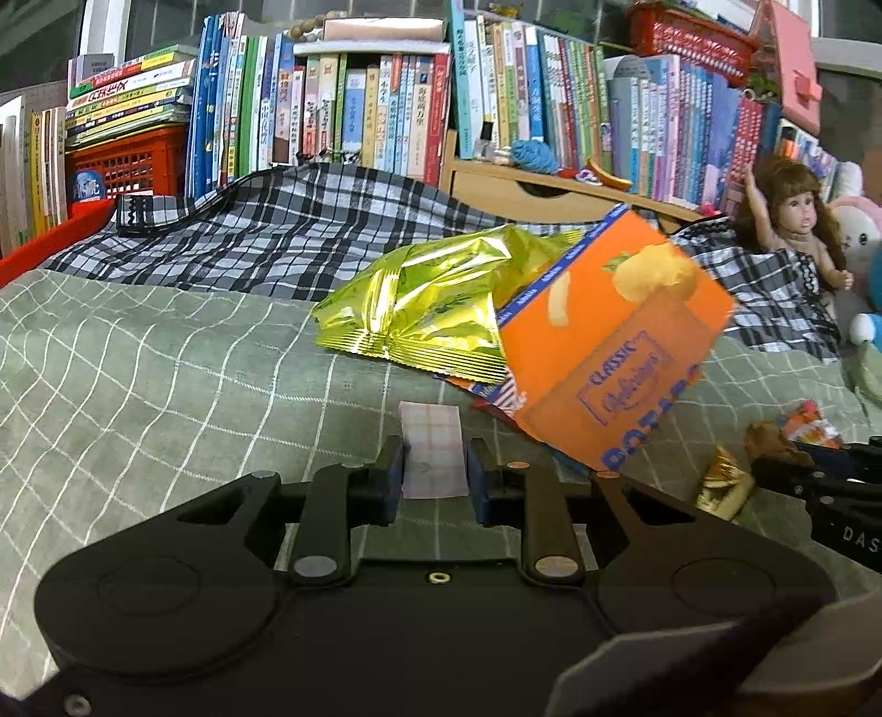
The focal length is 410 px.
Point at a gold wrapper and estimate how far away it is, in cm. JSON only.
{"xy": [424, 304], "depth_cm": 20.8}
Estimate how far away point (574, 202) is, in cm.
50.3
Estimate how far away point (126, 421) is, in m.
0.17
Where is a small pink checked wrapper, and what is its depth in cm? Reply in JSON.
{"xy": [430, 427], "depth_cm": 15.1}
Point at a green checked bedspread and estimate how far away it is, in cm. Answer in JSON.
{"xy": [139, 399], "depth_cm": 18.7}
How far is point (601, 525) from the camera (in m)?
0.08
